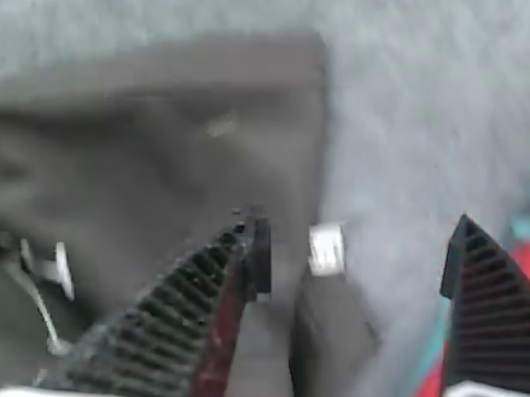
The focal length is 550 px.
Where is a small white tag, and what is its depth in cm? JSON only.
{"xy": [326, 247], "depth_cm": 20.9}
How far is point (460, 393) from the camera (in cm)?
7.8
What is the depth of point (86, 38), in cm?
18.7
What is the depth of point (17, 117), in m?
0.17
